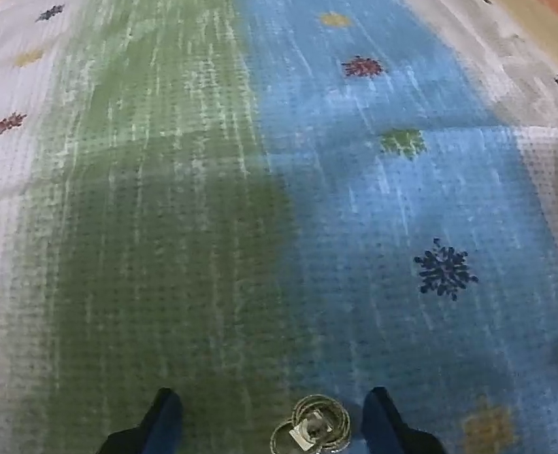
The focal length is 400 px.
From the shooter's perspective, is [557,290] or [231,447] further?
[557,290]

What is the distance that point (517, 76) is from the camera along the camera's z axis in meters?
0.200

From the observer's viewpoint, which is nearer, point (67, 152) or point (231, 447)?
point (231, 447)

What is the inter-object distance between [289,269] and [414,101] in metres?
0.107

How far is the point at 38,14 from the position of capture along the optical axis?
0.775 ft

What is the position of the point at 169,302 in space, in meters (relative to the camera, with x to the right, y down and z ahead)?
(-0.035, 0.024, 0.125)

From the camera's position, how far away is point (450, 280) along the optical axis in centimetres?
13.1

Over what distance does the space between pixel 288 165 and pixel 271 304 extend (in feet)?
0.188

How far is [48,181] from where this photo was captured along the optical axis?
15.1cm

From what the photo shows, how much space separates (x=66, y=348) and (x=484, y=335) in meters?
0.140

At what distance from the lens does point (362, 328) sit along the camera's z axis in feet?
0.401

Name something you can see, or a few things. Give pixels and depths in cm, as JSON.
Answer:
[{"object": "striped cloth", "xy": [199, 163], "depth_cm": 15.7}]

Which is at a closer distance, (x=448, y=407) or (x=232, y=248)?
(x=448, y=407)

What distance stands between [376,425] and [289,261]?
6.0cm

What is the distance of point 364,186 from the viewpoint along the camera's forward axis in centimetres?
15.0

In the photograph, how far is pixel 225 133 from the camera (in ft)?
0.543

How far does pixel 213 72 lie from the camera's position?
188mm

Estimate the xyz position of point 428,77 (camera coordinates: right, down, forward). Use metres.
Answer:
(0.076, -0.080, 0.190)
